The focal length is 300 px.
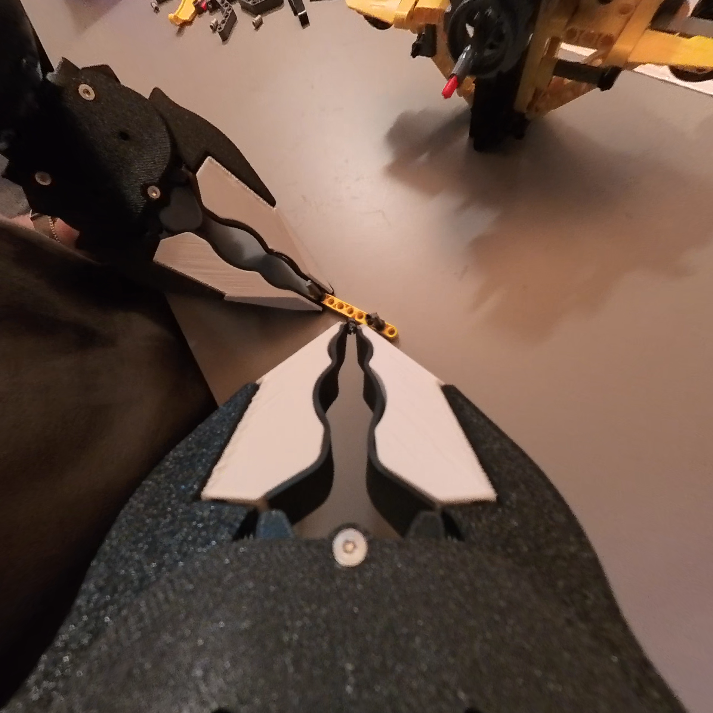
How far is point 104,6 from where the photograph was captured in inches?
14.40

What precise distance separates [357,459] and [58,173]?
213 millimetres

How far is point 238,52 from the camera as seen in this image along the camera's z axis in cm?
29.4

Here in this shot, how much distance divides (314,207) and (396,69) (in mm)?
136

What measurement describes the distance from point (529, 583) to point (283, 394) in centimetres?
7.0

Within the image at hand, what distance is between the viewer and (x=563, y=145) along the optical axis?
0.202m

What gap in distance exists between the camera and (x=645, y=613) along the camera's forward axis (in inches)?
5.74

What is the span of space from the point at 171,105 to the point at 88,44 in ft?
1.290

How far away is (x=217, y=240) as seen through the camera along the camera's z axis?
25.4cm

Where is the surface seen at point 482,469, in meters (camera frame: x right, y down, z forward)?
(0.029, 0.026, 0.070)

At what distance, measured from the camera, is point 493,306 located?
0.192 metres

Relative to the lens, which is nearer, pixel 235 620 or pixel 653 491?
pixel 235 620

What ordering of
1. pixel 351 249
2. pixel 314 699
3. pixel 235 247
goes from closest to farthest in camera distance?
pixel 314 699
pixel 351 249
pixel 235 247

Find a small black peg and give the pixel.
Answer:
(352,327)

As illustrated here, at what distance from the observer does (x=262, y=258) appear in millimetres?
240

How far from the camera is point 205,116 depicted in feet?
0.942

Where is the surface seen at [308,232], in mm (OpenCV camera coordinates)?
(-38, -97, 235)

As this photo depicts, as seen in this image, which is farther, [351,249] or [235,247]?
[235,247]
